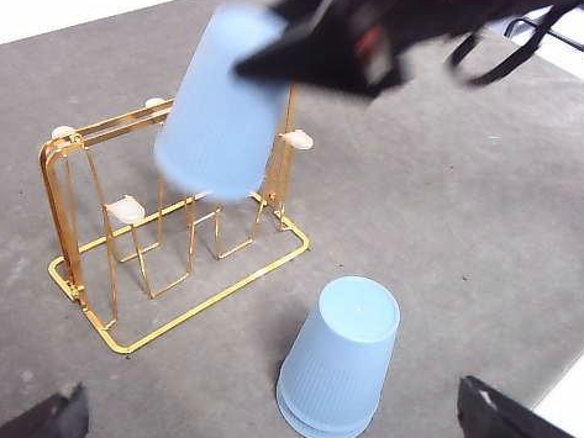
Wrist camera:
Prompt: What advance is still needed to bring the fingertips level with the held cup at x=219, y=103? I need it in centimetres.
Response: 21.6

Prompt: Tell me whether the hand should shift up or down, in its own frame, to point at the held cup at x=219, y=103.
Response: up

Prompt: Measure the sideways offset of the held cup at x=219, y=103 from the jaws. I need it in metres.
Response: 0.032 to the left

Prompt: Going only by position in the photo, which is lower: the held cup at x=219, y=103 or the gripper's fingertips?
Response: the gripper's fingertips

